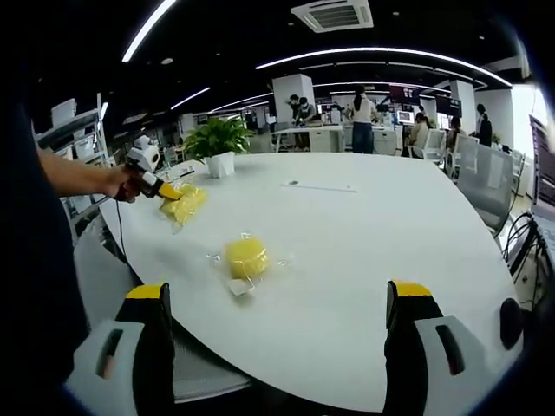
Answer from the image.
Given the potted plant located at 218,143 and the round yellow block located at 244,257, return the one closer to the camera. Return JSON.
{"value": "round yellow block"}

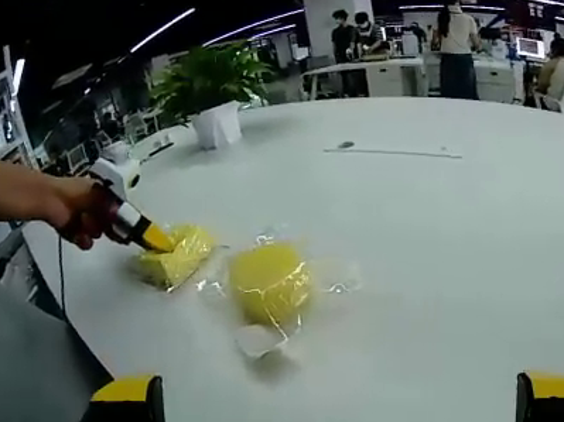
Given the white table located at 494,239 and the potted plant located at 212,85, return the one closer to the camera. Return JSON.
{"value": "white table"}

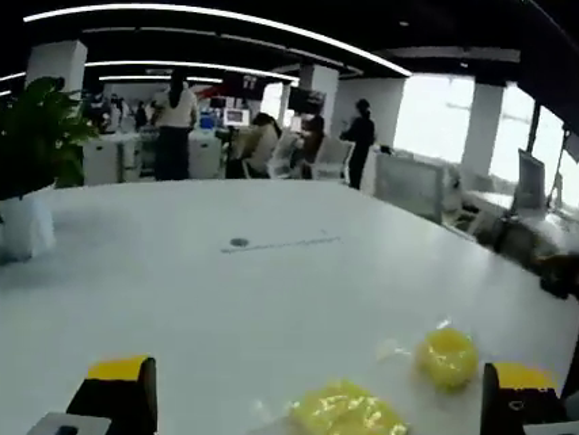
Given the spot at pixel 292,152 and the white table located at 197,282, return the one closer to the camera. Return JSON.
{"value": "white table located at 197,282"}

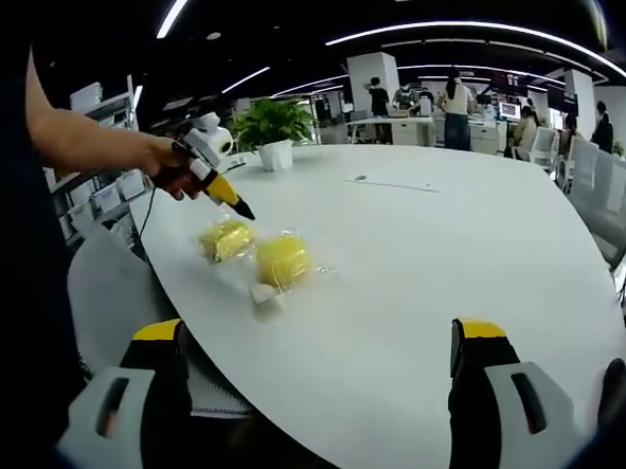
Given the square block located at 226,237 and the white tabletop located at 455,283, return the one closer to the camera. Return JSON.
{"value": "white tabletop"}

